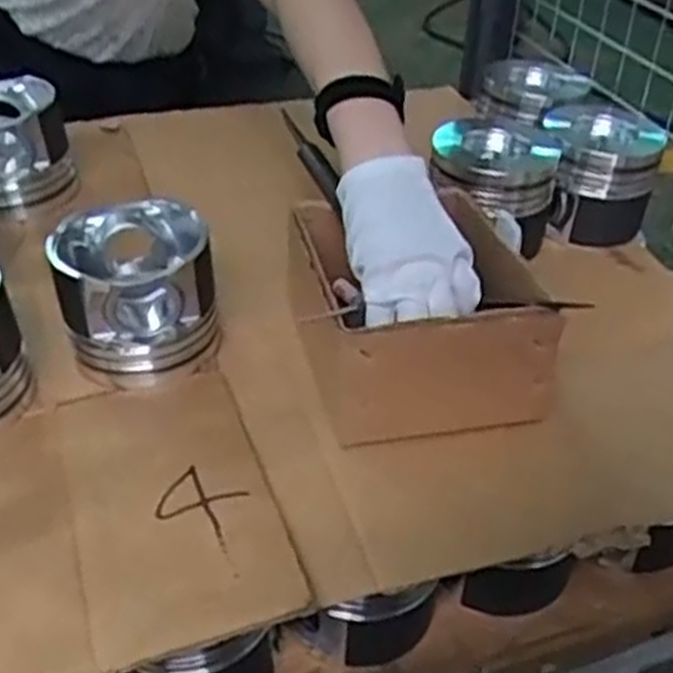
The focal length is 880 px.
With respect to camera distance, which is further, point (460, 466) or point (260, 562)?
point (460, 466)

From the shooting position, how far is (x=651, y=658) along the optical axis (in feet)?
2.154

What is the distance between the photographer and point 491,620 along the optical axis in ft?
2.040

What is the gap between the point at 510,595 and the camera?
63.1 cm

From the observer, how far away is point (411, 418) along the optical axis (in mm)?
586

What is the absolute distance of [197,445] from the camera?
1.909ft

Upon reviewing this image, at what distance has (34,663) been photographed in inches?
18.27

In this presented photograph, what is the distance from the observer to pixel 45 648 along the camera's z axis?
18.51 inches

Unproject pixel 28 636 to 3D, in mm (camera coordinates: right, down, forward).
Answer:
(-167, 163, 475)

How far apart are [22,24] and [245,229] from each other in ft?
1.545

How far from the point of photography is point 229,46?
114.8 centimetres

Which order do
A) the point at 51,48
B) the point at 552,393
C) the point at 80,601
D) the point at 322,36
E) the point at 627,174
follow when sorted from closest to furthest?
1. the point at 80,601
2. the point at 552,393
3. the point at 322,36
4. the point at 627,174
5. the point at 51,48

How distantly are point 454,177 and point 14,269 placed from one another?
38.9 cm

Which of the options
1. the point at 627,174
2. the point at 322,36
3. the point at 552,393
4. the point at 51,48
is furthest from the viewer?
the point at 51,48

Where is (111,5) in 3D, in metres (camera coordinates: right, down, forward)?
(-0.244, -0.360, 0.968)

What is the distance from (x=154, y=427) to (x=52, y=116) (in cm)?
35.5

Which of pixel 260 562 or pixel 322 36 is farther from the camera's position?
pixel 322 36

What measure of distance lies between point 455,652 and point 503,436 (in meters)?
0.151

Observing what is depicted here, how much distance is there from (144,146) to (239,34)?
0.286 m

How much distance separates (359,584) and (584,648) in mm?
205

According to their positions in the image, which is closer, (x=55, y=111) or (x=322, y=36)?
(x=322, y=36)

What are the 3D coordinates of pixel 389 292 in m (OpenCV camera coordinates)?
(0.035, -0.029, 0.588)

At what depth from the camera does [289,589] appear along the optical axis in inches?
19.49
